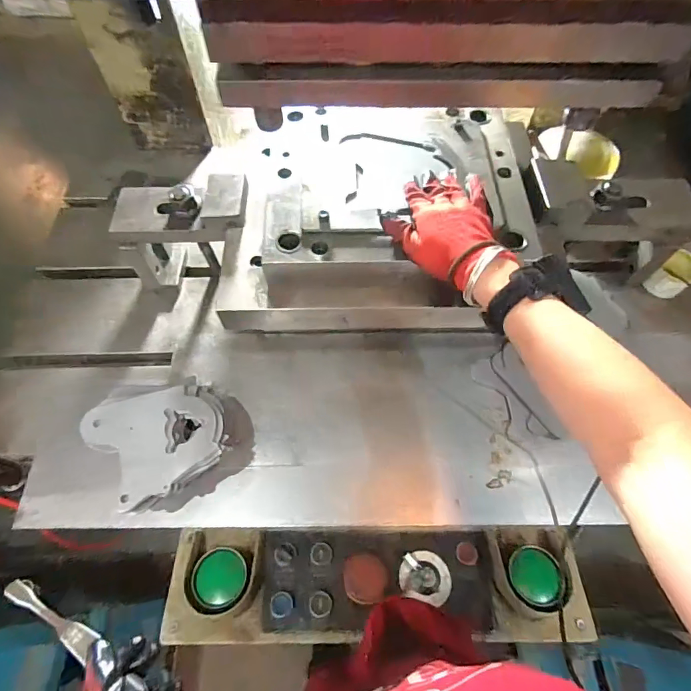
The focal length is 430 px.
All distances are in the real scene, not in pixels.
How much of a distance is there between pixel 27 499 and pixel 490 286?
0.608 meters

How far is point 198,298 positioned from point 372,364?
0.984ft

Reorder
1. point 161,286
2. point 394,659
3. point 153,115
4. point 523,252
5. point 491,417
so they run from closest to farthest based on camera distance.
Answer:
1. point 394,659
2. point 523,252
3. point 491,417
4. point 161,286
5. point 153,115

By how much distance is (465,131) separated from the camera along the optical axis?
1.878ft

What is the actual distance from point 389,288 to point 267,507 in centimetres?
32.1

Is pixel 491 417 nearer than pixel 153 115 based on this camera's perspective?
Yes

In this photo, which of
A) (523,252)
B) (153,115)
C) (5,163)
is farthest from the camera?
(5,163)

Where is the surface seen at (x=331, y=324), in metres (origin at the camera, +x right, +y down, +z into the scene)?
(-0.018, -0.027, 0.538)

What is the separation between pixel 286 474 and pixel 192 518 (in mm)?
125

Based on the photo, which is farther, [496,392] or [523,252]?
[496,392]

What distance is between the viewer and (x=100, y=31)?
0.643 meters

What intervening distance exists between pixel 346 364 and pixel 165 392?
24.8 cm

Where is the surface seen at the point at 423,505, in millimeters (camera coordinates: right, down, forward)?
(101, 207, 551)

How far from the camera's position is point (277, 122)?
35.4 centimetres

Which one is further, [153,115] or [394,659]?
[153,115]

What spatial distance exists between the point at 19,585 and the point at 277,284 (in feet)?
1.386

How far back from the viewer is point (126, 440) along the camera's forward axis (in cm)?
49.4

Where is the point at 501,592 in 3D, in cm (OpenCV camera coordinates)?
(20.4, 32.4, 56.0)

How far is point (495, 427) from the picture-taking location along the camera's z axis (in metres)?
0.589

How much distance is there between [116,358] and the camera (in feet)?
2.093

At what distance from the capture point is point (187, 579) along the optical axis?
54.5 cm

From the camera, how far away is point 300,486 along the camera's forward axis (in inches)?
22.37

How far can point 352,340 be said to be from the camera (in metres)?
0.640
